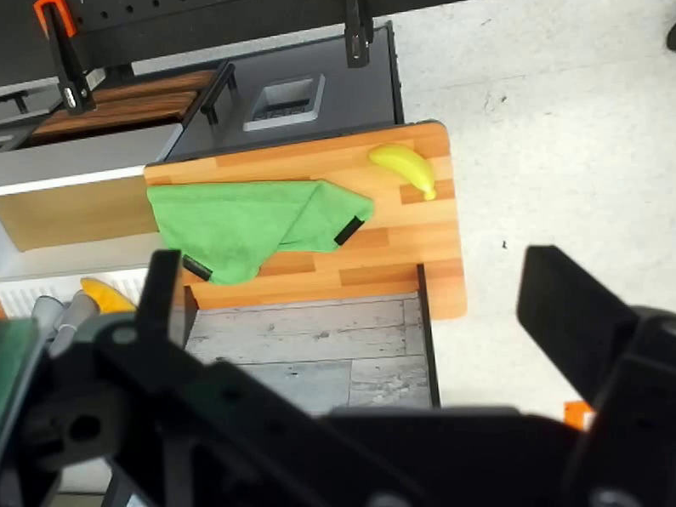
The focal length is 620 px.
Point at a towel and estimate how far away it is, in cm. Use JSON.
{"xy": [241, 221], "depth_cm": 82.2}
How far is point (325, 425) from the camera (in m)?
0.08
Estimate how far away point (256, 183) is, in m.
0.81
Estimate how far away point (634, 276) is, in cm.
142.7
